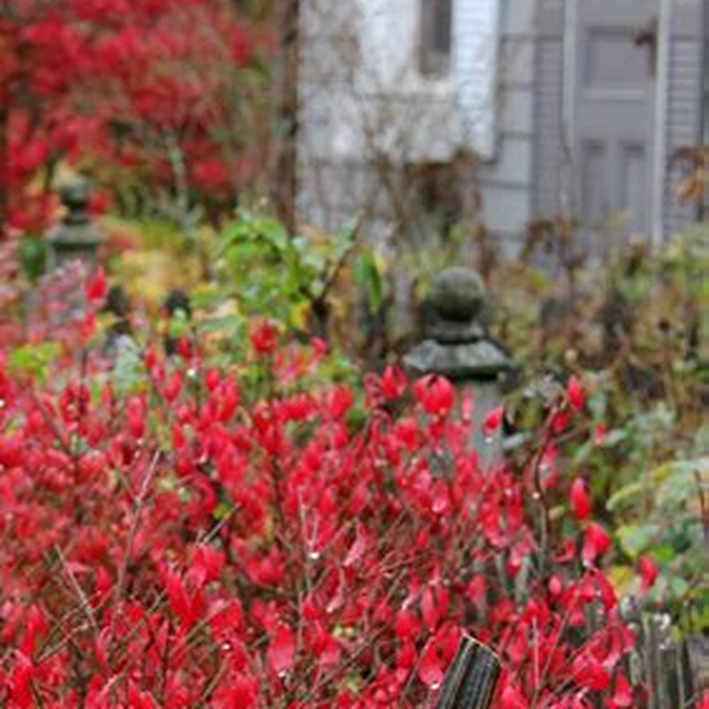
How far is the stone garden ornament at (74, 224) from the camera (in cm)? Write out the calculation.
Edge pixels: (71, 173), (75, 260)
Real size ≈ 37.3 cm
Size in pixels = √((75 − 71)² + (260 − 173)²) = 87 px
Focal length ≈ 2520 px
Distance from the camera = focal length × real size / size in pixels = 2520 × 37.3 / 87 = 1080.4 cm
